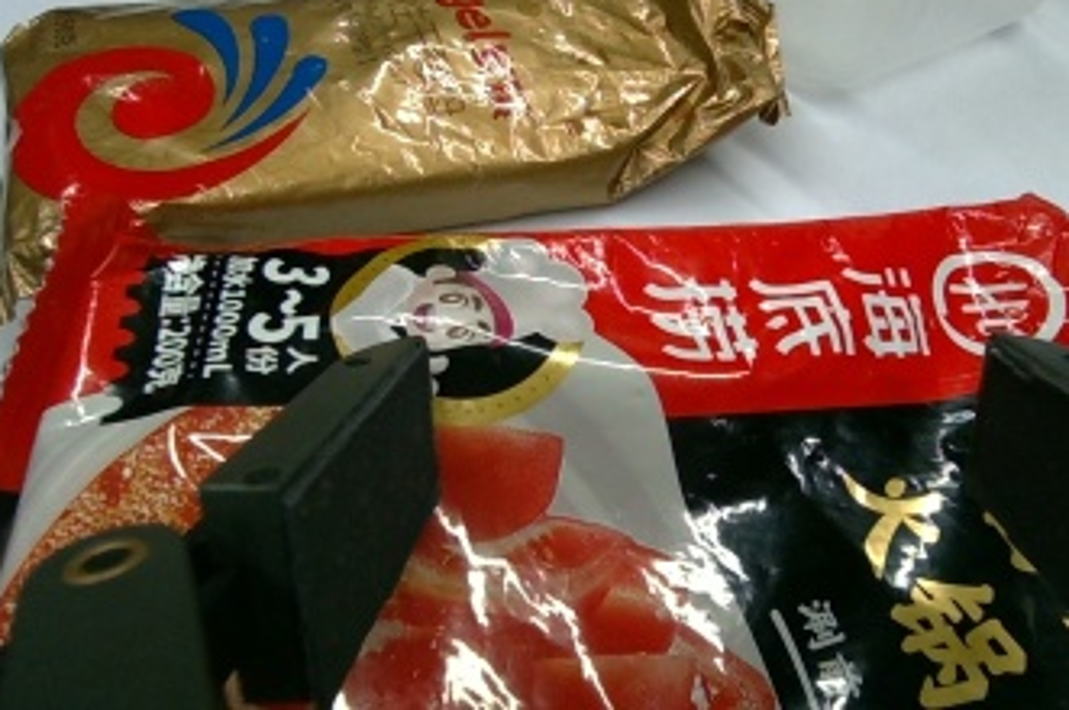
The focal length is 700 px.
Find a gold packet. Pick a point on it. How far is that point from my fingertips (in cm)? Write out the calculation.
Where the fingertips would meet: pixel (700, 363), depth ≈ 11.2 cm
Gold packet: pixel (363, 82), depth ≈ 15.3 cm
Forward = object depth − fingertip depth = 15.3 − 11.2 = 4.1 cm
Right of the fingertips ≈ -7.0 cm
Down from the fingertips ≈ -5.9 cm
Distance = √(forward² + right² + down²) = √(4.1² + (-7.0)² + (-5.9)²) = 10.0 cm
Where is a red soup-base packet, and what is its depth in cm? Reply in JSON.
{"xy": [737, 421], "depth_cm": 11.8}
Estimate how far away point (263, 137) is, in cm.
14.1
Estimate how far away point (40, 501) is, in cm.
8.8
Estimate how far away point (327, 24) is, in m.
0.161
